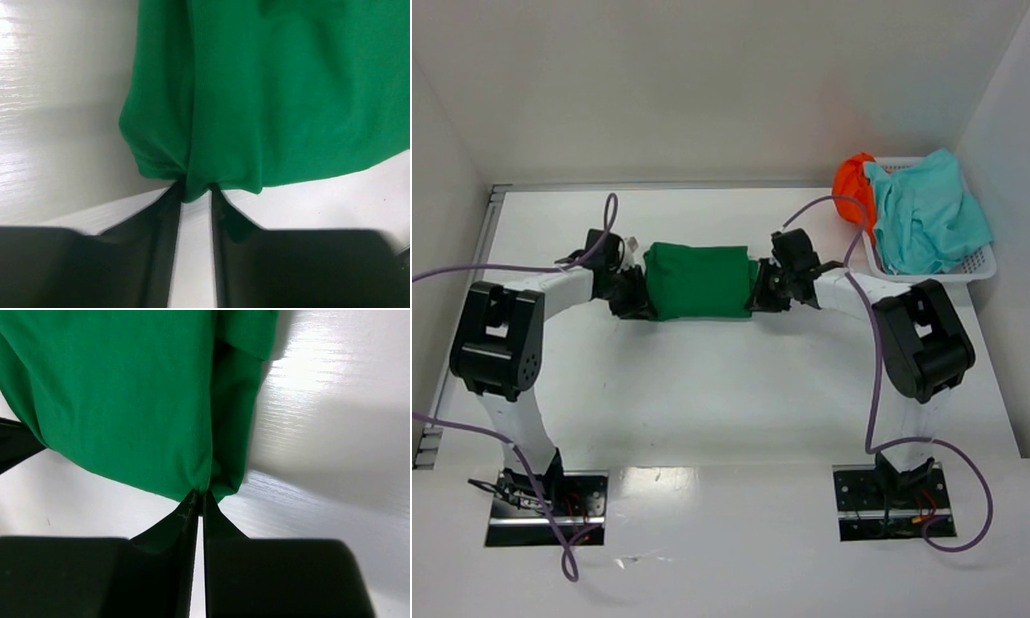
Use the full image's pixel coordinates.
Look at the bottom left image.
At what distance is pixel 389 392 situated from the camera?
11.0cm

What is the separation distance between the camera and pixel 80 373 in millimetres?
167

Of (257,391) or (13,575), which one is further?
(257,391)

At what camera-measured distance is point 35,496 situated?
36.8 centimetres

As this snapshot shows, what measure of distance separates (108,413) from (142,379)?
3.6 centimetres

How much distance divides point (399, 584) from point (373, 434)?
0.286ft

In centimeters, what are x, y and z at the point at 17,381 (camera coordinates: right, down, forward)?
(-15.8, -7.0, 21.4)

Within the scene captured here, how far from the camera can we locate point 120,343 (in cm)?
14.4

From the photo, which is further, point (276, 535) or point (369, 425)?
point (276, 535)

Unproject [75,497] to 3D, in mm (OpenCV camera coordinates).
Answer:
(-154, 40, 303)

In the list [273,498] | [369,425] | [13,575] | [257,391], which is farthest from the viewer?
[273,498]

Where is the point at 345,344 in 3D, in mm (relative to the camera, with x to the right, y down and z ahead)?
(64, -55, 112)

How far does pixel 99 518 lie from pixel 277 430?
23.0 centimetres

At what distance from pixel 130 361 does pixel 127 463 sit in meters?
0.064

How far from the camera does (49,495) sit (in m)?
0.340

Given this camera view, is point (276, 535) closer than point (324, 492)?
No

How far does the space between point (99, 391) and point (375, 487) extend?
169 mm

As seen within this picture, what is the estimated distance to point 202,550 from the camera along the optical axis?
0.132ft

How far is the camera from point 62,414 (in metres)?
0.187

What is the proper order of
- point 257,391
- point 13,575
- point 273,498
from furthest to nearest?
point 273,498, point 257,391, point 13,575

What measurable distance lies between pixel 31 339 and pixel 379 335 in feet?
0.694

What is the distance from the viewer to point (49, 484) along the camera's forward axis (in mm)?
328

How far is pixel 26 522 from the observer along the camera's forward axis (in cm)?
42.9
